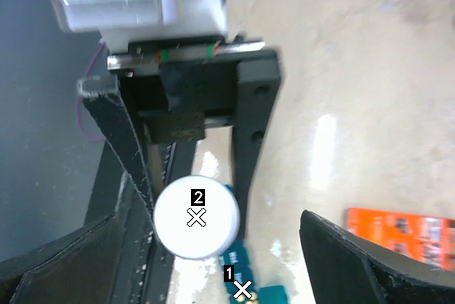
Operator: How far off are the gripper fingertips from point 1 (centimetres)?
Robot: About 27.9 centimeters.
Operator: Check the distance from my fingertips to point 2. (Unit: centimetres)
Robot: About 0.9 centimeters.
